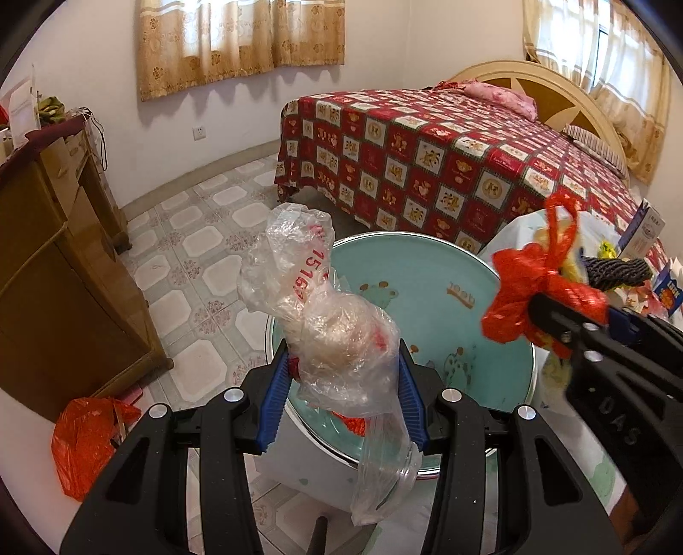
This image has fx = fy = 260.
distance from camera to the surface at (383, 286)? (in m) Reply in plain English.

The distance from the camera to the surface at (383, 286) is 0.311 m.

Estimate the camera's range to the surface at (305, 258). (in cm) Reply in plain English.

Measured from the camera, the surface at (305, 258) is 10.9 cm away.

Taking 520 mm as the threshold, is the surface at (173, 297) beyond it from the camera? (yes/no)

yes

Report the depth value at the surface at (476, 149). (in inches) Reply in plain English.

From where the picture was taken, the surface at (476, 149) is about 20.9 in away.

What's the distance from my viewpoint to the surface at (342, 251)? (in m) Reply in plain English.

The estimated depth of the surface at (342, 251) from the camera is 0.253 m.

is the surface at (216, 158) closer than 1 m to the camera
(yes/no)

no

